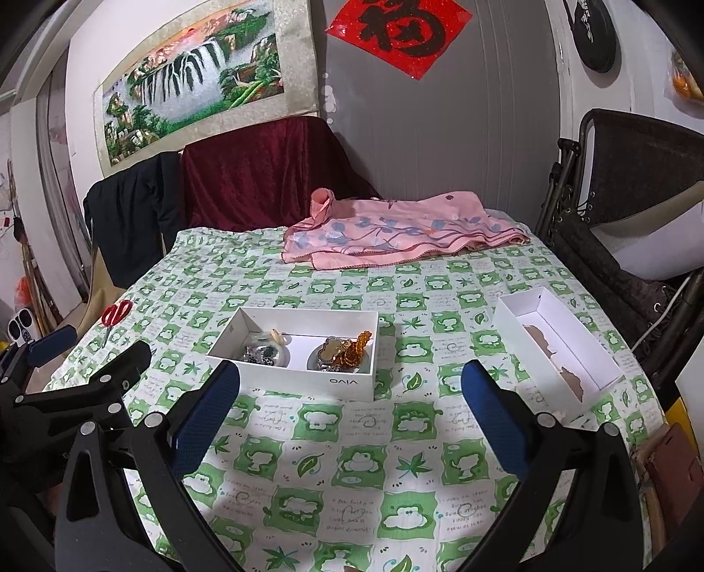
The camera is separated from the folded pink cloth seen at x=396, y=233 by 54 cm.
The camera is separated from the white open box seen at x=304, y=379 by 25 cm.
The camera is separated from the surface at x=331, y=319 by 33 cm.
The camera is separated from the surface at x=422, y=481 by 18 cm.
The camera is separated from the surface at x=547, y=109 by 55 cm.
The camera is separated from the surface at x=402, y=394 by 26 cm.
